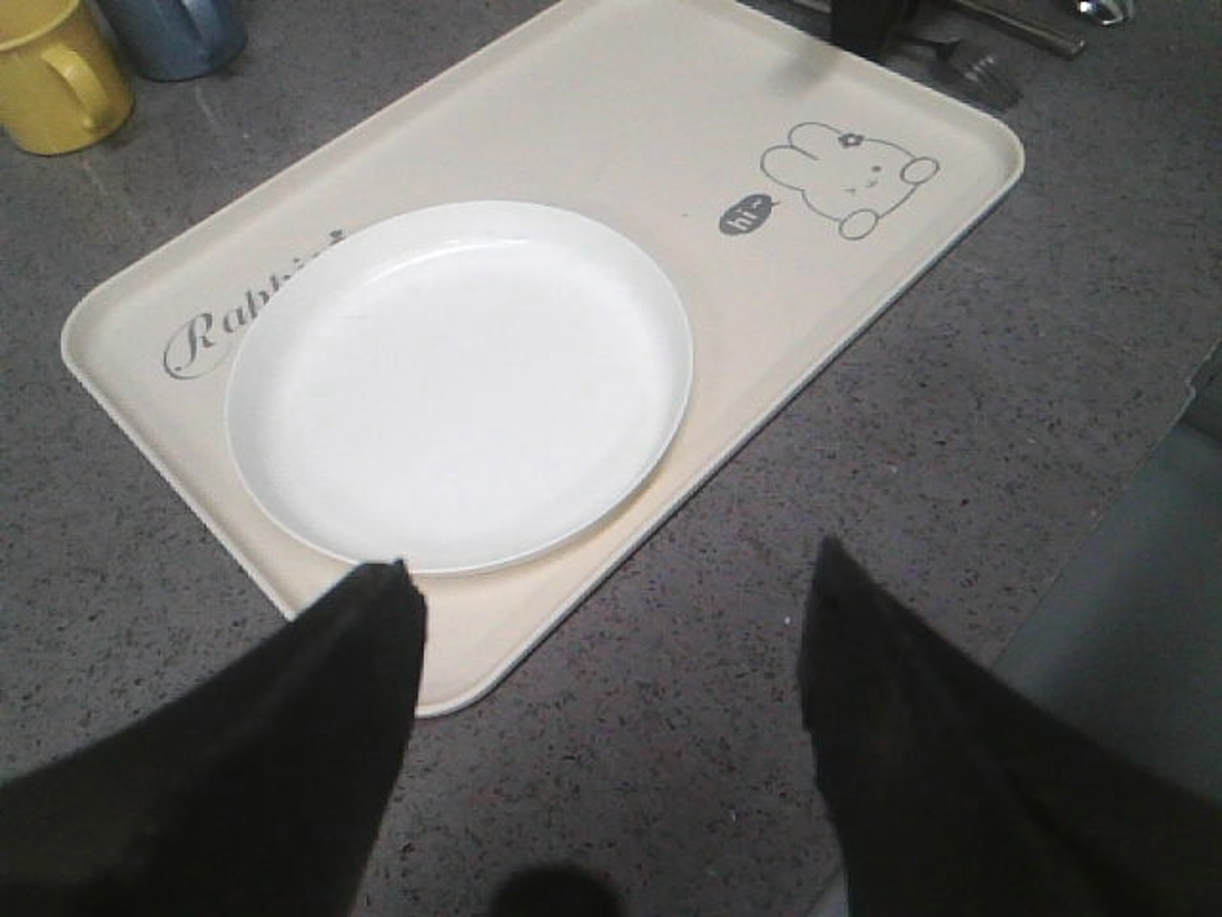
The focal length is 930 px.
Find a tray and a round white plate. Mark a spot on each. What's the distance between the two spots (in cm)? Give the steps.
Tray: pixel (791, 176), depth ≈ 44.7 cm
Round white plate: pixel (464, 383), depth ≈ 38.5 cm
Difference across the image ≈ 17.7 cm
Depth difference = 44.7 - 38.5 = 6.2 cm
Straight-line distance = √(difference across the image² + depth difference²) = √(17.7² + 6.2²) = 18.8 cm
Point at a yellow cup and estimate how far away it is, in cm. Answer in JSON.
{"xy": [65, 94], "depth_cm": 47.1}
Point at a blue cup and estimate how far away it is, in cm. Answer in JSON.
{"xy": [176, 39], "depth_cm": 50.9}
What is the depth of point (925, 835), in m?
0.085
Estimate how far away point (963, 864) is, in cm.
7.9
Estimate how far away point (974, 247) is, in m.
0.414
